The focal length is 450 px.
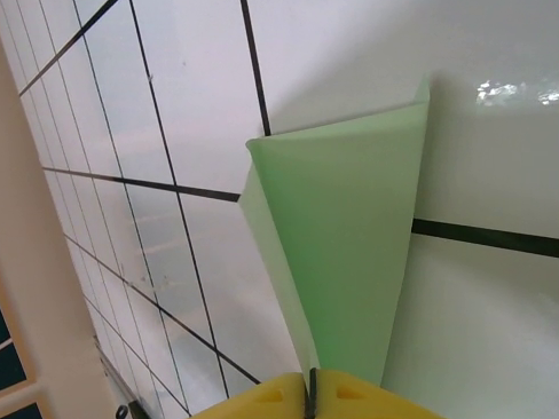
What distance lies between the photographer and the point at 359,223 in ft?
0.43

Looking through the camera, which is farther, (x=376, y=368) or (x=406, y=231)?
(x=376, y=368)

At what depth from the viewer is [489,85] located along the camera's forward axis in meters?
0.09

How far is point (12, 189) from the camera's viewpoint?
26.71 inches

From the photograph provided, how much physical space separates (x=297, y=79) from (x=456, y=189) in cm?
6.0

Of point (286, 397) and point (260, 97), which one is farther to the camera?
point (260, 97)

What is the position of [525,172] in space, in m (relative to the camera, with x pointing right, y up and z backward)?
(0.048, 0.007, -0.087)

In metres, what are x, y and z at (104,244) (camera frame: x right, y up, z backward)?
(-0.171, -0.035, -0.451)

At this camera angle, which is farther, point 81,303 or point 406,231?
point 81,303

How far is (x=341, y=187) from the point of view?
13.1 cm

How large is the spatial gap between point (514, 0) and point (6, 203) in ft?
2.44

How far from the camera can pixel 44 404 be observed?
738 mm

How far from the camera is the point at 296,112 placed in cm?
14.2

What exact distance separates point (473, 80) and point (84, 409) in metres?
0.86

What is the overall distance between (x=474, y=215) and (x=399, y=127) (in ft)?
0.09

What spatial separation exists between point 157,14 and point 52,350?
2.270ft

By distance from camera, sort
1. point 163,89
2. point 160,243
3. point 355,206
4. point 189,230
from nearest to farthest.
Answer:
point 355,206 → point 163,89 → point 189,230 → point 160,243

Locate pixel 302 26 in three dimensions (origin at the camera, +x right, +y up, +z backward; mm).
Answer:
(7, 51, -128)

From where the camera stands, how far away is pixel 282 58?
14.0 centimetres

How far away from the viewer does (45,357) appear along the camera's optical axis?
73.1 centimetres

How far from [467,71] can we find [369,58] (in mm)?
28

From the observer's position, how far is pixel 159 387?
444 mm

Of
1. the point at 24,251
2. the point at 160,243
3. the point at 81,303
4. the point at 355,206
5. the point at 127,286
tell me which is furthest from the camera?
the point at 81,303
